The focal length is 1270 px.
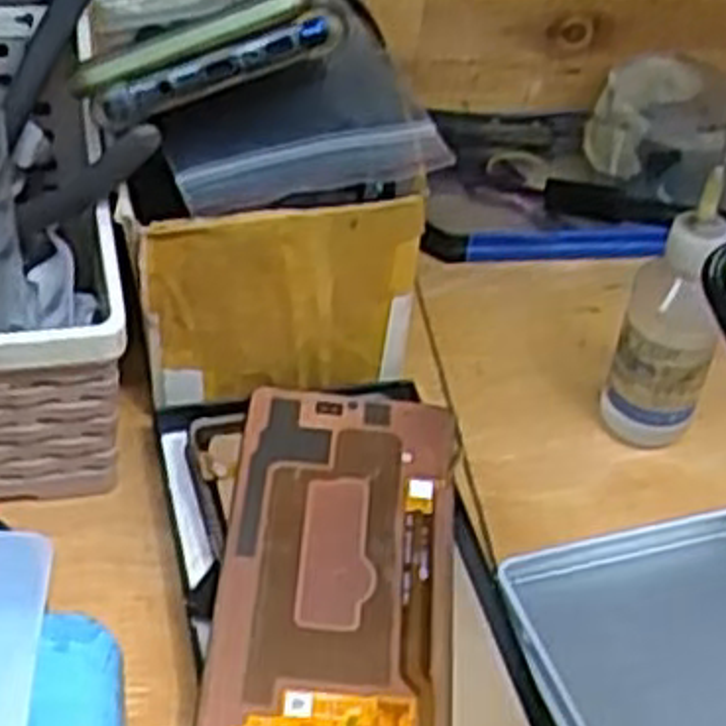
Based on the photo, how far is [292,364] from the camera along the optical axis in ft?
1.441

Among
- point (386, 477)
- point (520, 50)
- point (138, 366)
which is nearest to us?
point (386, 477)

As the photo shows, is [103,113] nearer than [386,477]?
Yes

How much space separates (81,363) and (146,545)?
7.0 centimetres

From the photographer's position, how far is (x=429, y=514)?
0.409 m

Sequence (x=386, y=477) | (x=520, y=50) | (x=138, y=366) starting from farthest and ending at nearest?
(x=520, y=50) → (x=138, y=366) → (x=386, y=477)

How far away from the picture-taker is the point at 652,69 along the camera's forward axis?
0.562m

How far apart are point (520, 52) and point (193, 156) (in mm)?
205

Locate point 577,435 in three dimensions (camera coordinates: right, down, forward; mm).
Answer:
(79, 27, 463)

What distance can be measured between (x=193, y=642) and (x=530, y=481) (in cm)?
13.4

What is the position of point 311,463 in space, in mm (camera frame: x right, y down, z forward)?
(-17, 34, 422)

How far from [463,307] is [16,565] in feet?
0.975

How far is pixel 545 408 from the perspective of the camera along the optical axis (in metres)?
0.471

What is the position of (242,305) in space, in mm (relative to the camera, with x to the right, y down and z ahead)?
(-39, -19, 414)

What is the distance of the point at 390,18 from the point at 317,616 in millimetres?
275

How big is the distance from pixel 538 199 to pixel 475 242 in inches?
1.76

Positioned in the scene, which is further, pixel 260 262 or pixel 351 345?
pixel 351 345

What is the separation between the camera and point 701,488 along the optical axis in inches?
17.82

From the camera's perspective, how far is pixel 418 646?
1.215 ft

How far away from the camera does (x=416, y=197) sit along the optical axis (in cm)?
40.7

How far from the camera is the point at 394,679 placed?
36.3cm

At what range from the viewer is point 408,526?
1.322 feet
